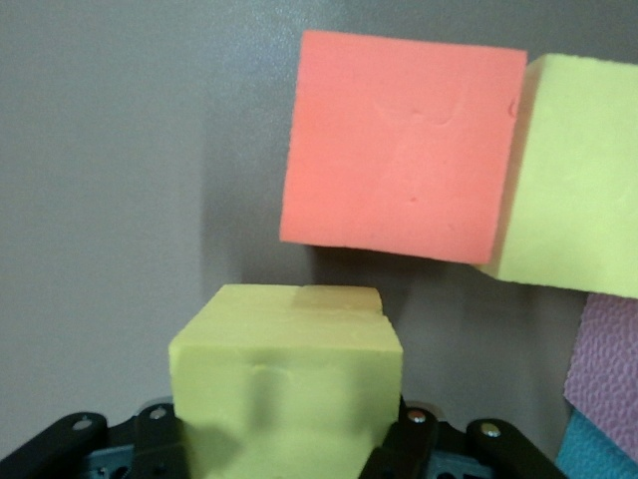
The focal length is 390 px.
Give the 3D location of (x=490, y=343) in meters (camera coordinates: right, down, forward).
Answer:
(0.076, 0.045, 0.173)

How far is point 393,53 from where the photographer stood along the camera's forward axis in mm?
105

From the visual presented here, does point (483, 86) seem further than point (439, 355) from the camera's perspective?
No

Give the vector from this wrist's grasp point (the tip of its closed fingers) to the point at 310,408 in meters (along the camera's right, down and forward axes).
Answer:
(0.007, -0.017, -0.059)

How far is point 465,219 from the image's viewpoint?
0.109 m

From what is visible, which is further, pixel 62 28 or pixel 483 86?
pixel 62 28

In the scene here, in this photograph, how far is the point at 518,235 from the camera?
10.9cm

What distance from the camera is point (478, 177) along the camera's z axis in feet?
0.353

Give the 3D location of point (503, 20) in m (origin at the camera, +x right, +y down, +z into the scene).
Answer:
(0.073, -0.089, 0.153)

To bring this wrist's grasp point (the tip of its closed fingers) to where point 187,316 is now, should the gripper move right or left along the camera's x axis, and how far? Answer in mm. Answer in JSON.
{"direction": "left", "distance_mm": 51}

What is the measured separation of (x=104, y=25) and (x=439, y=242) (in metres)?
0.162

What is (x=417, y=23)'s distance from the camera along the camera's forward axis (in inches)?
6.10

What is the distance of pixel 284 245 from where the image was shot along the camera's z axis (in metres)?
0.170

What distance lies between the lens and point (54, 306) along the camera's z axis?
0.179 metres

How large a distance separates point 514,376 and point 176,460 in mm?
150

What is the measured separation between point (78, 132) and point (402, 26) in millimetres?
145

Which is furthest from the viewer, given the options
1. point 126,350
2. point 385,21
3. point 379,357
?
point 126,350

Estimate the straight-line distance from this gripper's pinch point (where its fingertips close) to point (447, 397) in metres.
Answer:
0.070

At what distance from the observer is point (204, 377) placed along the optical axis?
0.339ft

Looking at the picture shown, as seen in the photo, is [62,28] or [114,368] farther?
[114,368]

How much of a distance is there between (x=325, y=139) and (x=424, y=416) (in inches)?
3.35

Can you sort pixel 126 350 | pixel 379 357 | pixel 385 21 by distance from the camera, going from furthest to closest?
pixel 126 350
pixel 385 21
pixel 379 357

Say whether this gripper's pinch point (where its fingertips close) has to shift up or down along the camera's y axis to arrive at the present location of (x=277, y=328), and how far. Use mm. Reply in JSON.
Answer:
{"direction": "up", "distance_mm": 37}

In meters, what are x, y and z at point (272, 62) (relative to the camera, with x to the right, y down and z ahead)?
(-0.021, -0.075, 0.160)

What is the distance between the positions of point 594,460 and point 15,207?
273mm

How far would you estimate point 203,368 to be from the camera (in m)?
0.103
